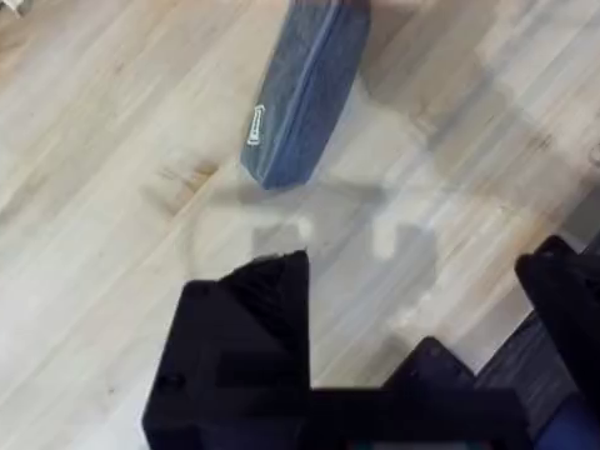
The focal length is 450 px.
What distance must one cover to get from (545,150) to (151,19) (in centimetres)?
44.7

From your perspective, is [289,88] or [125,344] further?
[125,344]

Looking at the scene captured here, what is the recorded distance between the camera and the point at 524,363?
1.40 metres

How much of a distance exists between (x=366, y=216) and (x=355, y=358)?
0.15 metres

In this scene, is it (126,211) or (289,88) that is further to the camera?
(126,211)

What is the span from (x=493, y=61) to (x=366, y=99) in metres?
0.15

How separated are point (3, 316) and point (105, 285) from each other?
109mm

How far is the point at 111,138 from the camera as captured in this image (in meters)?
0.48

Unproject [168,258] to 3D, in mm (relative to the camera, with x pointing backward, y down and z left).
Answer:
(-484, 35, 139)

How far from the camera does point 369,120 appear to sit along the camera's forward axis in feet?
1.61

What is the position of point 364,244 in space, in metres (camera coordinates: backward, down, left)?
(-0.490, 0.021, -0.070)

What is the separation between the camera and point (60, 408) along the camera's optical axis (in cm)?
48.0

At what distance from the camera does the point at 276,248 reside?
48.8 centimetres

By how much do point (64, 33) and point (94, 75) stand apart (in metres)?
0.05

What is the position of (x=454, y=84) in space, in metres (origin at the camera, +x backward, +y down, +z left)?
(-0.494, -0.153, -0.168)

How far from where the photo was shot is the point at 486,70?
19.47 inches

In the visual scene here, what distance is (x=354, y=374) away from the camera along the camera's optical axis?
49.0 centimetres

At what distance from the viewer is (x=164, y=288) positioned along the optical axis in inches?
19.05

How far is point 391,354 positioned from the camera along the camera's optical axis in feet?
1.61

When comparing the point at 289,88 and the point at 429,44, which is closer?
the point at 289,88

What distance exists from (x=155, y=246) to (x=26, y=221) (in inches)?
5.29
